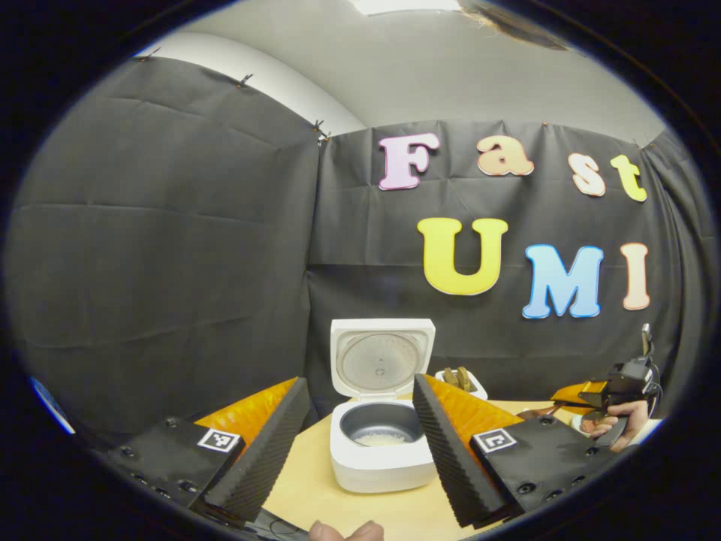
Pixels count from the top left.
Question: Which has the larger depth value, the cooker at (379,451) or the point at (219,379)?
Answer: the point at (219,379)

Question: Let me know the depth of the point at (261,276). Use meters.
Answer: approximately 0.895 meters

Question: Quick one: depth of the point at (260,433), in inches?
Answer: approximately 2.8 inches

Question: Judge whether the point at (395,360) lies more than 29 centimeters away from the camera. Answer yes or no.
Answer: yes

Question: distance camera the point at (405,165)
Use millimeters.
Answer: approximately 1033 millimeters

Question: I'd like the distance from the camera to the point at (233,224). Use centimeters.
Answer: approximately 78.7 centimeters

